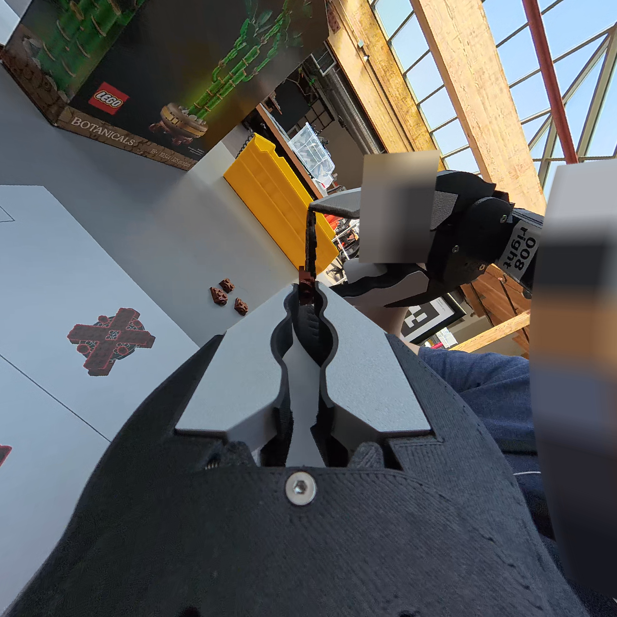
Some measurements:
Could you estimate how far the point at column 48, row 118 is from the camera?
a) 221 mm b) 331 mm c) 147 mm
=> a
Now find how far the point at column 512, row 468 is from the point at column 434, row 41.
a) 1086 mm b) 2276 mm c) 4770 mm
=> c
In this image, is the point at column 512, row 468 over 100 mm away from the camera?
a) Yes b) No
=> a
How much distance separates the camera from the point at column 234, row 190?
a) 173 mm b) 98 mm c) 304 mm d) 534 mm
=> d
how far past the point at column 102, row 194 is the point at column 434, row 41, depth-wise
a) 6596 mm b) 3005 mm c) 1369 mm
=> b
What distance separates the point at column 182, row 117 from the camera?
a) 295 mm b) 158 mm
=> a
